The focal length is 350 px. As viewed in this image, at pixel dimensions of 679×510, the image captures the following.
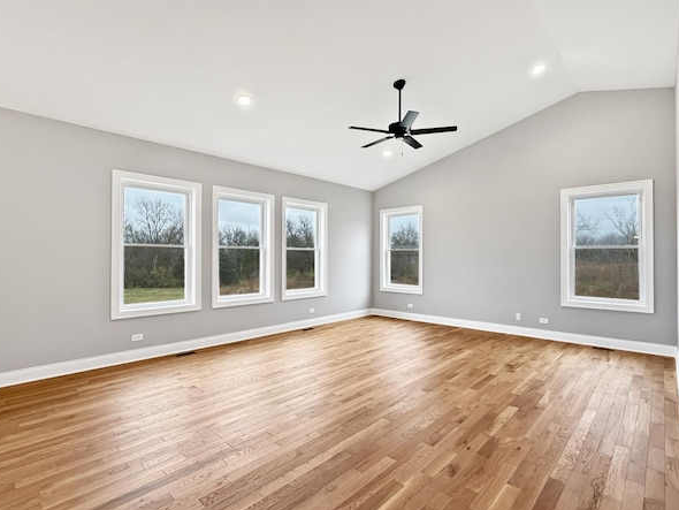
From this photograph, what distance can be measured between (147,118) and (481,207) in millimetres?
5377

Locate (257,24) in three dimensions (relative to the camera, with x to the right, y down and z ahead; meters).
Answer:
(-0.76, -2.12, 3.20)

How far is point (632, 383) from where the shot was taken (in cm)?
369

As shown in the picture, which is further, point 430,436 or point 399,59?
point 399,59

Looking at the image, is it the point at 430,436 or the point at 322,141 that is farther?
the point at 322,141

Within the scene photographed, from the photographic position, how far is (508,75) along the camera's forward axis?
459 cm

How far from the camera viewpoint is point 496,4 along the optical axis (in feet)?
11.3

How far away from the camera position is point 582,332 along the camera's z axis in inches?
210

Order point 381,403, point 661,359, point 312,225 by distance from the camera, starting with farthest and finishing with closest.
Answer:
point 312,225 → point 661,359 → point 381,403

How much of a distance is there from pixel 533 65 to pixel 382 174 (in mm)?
3235

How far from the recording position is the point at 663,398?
3302 mm

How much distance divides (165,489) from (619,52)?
6068 mm

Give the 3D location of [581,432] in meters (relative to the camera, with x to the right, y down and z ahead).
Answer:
(1.85, 1.35, 2.69)

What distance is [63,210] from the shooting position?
13.2 feet

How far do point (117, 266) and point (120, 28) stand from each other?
8.78ft

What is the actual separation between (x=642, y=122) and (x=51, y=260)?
304 inches

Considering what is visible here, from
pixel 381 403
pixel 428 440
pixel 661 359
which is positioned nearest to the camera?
pixel 428 440

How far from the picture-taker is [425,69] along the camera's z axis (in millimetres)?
4202

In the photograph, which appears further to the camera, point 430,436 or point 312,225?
point 312,225

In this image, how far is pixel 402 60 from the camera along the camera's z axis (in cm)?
399

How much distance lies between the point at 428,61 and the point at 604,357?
441cm

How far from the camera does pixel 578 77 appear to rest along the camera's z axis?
4.84 meters

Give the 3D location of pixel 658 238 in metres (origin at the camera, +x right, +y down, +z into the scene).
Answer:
(4.31, -0.22, 4.71)
